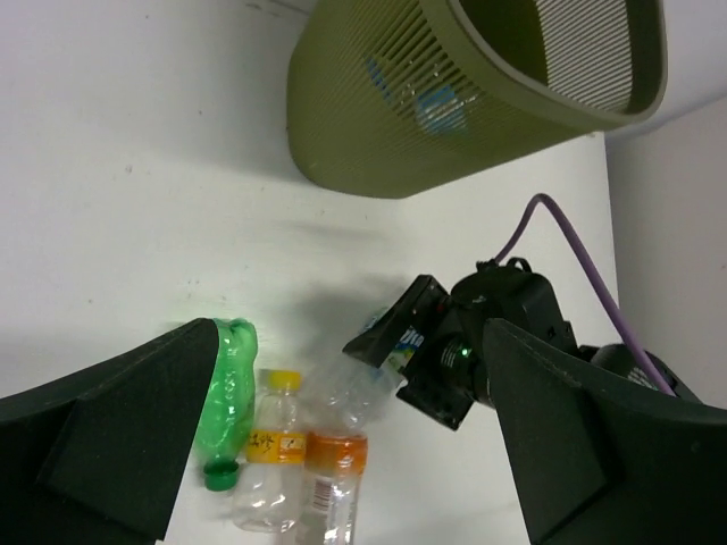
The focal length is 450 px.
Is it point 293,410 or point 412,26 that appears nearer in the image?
point 412,26

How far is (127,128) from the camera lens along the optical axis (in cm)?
43.6

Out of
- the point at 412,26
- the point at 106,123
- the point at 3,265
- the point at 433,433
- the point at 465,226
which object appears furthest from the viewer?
the point at 465,226

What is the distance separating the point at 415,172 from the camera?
45.5 cm

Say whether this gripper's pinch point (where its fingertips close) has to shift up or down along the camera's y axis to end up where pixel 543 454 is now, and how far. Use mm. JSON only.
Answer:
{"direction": "down", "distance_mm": 24}

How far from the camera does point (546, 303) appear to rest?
0.307 meters

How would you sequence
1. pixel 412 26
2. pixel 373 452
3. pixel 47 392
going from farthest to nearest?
pixel 373 452 > pixel 412 26 > pixel 47 392

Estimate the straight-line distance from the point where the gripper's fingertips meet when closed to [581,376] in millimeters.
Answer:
77

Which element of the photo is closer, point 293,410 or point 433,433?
point 293,410

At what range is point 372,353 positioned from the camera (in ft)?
1.368

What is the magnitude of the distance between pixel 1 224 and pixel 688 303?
37.66 inches

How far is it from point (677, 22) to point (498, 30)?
0.282 metres

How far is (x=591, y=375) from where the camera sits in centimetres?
9.4

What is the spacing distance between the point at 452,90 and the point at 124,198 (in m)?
0.323

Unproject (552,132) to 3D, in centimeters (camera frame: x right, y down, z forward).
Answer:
(14.7, -11.5, 34.8)

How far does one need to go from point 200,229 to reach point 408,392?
0.267 metres

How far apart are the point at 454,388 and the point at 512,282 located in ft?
0.451

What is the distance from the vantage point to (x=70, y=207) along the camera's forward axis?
40.4 centimetres

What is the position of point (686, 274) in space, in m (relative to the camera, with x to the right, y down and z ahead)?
(0.560, -0.008, 0.767)

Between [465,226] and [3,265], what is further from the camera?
[465,226]

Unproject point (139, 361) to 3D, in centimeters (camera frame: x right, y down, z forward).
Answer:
(-5.3, 1.9, 10.3)

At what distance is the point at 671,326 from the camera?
78.1 cm

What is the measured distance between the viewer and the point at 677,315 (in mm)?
775

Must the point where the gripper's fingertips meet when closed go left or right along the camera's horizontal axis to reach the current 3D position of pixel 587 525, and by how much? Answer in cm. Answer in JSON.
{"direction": "right", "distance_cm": 4.7}

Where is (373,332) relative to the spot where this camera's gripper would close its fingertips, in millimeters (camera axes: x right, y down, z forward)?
(12, 37, 292)

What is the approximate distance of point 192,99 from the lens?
471 millimetres

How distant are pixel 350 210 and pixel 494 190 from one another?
259 millimetres
